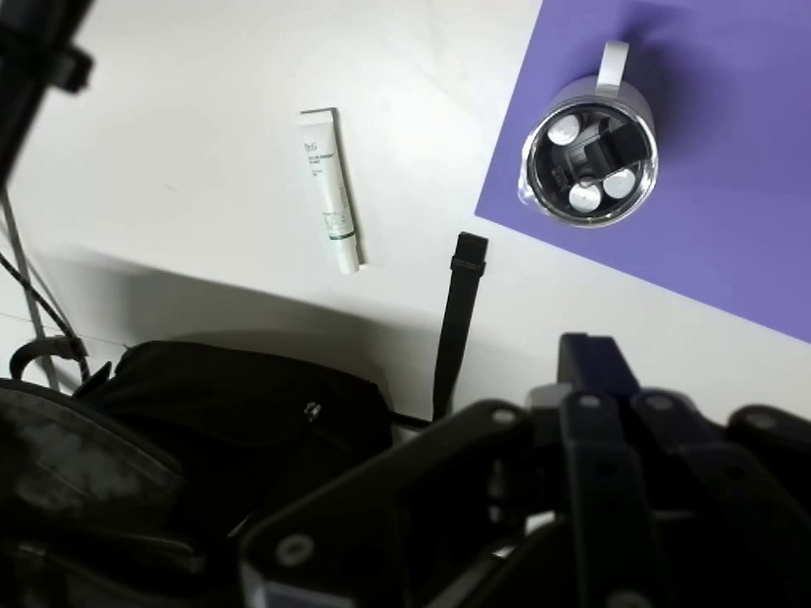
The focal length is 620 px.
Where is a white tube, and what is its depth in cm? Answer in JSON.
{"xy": [328, 185], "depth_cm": 53.4}
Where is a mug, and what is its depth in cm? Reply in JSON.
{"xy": [591, 165], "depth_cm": 39.9}
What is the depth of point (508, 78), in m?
0.475
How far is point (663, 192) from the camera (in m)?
0.490
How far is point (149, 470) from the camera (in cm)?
46.3
